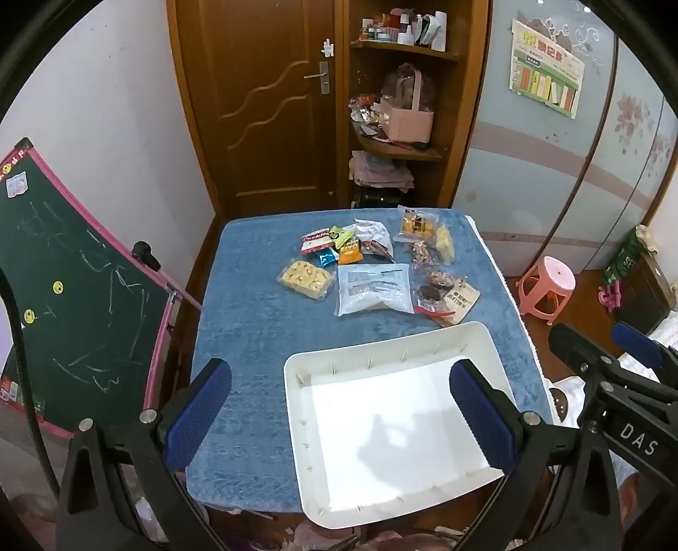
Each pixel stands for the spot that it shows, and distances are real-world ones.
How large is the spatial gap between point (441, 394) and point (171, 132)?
4.994ft

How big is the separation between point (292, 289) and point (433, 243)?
1.064 ft

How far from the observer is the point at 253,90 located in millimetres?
1027

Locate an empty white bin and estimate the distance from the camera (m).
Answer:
(297,373), 0.373 m

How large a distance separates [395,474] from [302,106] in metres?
1.522

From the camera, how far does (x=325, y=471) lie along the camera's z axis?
313 millimetres

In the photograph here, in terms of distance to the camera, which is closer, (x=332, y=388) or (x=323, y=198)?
(x=332, y=388)

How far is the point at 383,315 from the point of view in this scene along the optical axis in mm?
477

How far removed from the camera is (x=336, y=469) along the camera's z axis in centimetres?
31.6

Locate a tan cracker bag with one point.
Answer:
(462, 302)

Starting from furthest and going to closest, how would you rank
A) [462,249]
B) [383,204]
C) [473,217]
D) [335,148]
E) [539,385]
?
1. [335,148]
2. [383,204]
3. [473,217]
4. [462,249]
5. [539,385]

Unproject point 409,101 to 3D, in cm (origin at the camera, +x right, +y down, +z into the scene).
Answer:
(27.2, -69.2, 76.5)

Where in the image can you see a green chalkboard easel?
[76,297]

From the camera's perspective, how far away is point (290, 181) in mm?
1531

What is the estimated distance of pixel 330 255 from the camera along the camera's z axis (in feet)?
1.798

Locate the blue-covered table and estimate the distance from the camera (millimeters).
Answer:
(254,331), 460 millimeters

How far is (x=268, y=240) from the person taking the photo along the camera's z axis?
0.605m

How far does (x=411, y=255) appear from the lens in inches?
22.38

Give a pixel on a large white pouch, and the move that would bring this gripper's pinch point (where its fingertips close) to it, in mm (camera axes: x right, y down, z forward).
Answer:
(375, 293), offset (69, -25, 332)

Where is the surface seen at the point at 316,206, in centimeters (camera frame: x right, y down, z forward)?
(-13.9, -53.9, 168.2)

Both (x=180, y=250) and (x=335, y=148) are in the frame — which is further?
(x=335, y=148)

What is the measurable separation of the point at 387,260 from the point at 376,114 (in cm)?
86.5
